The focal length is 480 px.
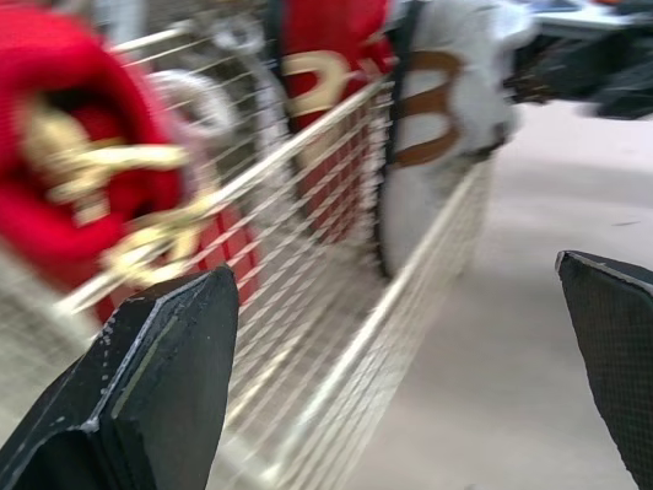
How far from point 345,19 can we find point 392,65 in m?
0.04

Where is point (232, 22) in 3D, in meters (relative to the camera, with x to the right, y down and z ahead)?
(-0.047, -0.112, 0.243)

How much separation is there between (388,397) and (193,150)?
181mm

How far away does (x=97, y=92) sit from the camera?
0.14m

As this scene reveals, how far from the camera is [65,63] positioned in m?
0.12

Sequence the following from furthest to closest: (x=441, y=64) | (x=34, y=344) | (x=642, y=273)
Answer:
(x=441, y=64) → (x=34, y=344) → (x=642, y=273)

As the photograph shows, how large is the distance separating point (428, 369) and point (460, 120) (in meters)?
0.14

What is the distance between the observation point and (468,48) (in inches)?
9.42

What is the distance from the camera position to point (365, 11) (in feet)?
0.84

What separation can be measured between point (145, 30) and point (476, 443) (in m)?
0.27

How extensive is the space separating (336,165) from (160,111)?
167mm

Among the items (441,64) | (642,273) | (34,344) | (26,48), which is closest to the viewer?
(642,273)

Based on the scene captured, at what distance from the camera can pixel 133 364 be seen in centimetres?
6.3

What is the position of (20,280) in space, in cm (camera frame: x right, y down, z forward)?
(-9.1, 1.1, 14.6)

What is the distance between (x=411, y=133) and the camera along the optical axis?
0.26 m

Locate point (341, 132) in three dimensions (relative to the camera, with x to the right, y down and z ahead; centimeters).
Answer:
(0.9, -6.6, 27.9)

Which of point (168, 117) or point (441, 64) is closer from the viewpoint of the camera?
point (168, 117)

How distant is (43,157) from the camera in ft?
0.43

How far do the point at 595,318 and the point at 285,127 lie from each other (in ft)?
0.75

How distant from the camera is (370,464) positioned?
0.23 meters

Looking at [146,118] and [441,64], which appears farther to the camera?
[441,64]

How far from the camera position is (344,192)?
317 millimetres

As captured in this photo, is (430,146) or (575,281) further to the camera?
(430,146)
